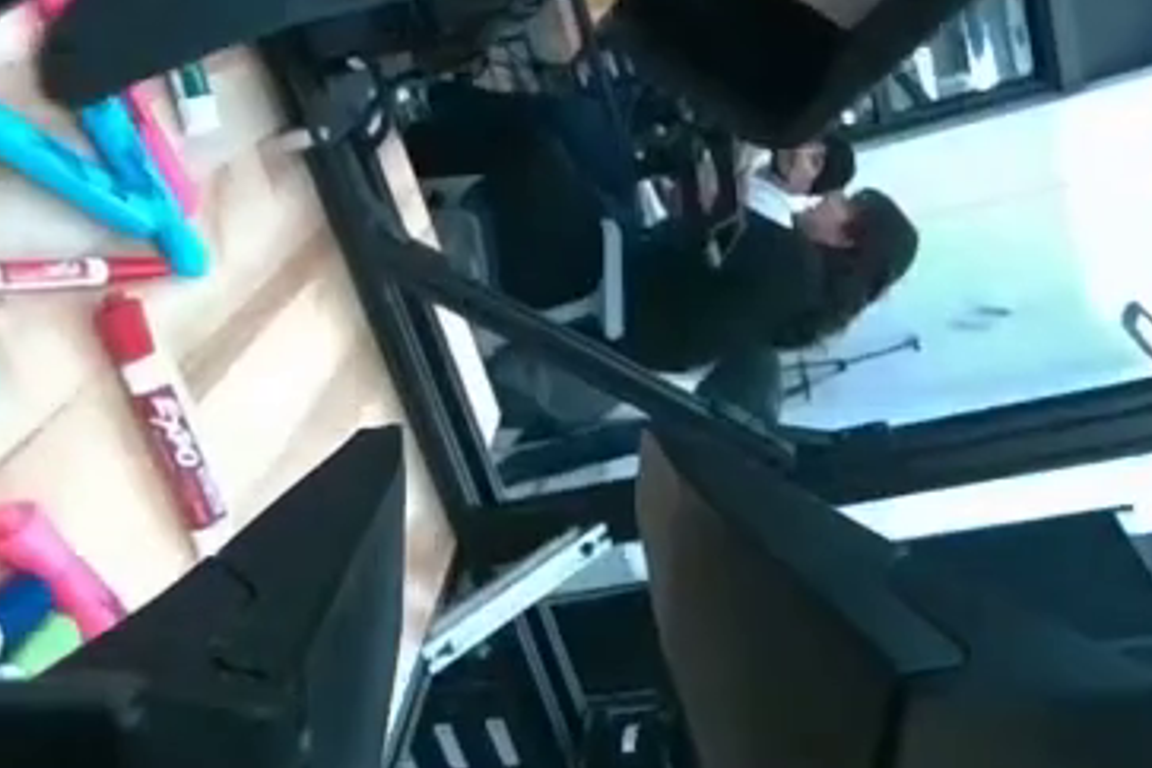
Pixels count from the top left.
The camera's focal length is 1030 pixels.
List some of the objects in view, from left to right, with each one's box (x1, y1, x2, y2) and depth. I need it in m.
blue marker: [79, 98, 209, 276], 0.434 m
red dry-erase marker: [95, 292, 225, 530], 0.420 m

